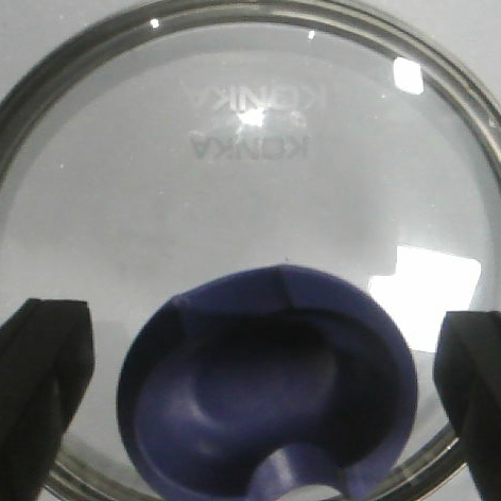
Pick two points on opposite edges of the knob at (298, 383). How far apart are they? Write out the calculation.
Real size ~ 6.0 cm
Opposite edges: (119, 383), (416, 383)
Size in pixels = 416 - 119 = 297 px
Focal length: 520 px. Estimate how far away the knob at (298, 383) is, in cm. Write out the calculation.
Depth = focal length * real size / size in pixels = 520 * 6.0 / 297 = 10.5 cm
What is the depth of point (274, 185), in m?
0.155
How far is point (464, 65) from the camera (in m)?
0.143
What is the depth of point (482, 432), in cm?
8.5
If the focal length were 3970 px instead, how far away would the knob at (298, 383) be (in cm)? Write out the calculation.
Depth = focal length * real size / size in pixels = 3970 * 6.0 / 297 = 80.2 cm
